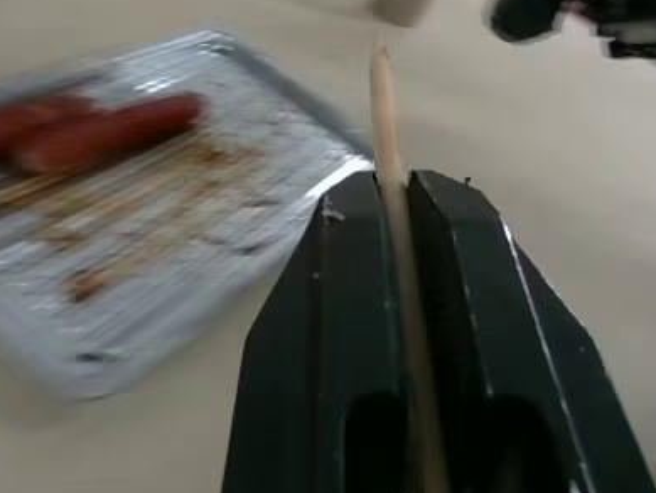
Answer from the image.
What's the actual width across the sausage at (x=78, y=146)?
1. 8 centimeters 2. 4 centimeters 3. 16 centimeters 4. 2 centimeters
4.
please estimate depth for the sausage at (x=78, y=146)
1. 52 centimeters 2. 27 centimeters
2.
